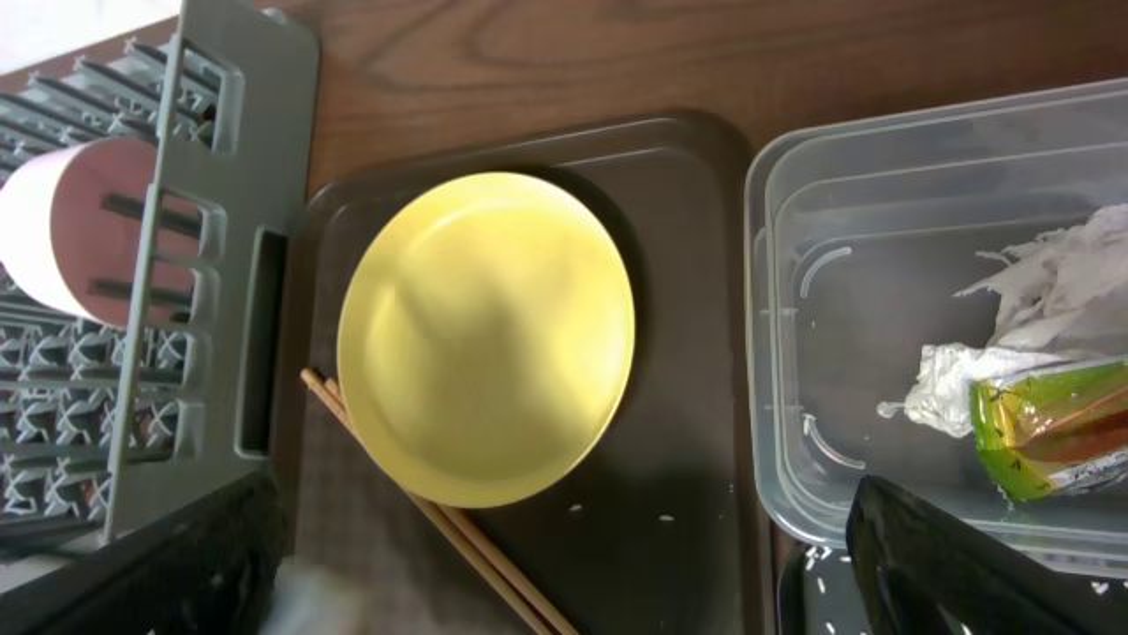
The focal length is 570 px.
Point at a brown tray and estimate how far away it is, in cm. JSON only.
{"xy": [640, 574], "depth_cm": 28.0}
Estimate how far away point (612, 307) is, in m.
0.30
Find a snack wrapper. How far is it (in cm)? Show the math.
Position in the image: (1047, 411)
Opposite edges: (1046, 367), (1065, 492)
Apparent size = sqrt((1065 - 1046)^2 + (492 - 367)^2) = 126 px
Actual size ≈ 4.6 cm
Distance = focal length * actual size / apparent size = 570 * 4.6 / 126 = 20.8 cm
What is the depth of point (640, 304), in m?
0.30
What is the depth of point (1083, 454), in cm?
19.6
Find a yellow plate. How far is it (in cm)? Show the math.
Position in the image: (487, 334)
Opposite edges: (486, 173), (486, 505)
Apparent size = 505 - 173 = 332 px
Actual size ≈ 18.6 cm
Distance = focal length * actual size / apparent size = 570 * 18.6 / 332 = 31.9 cm
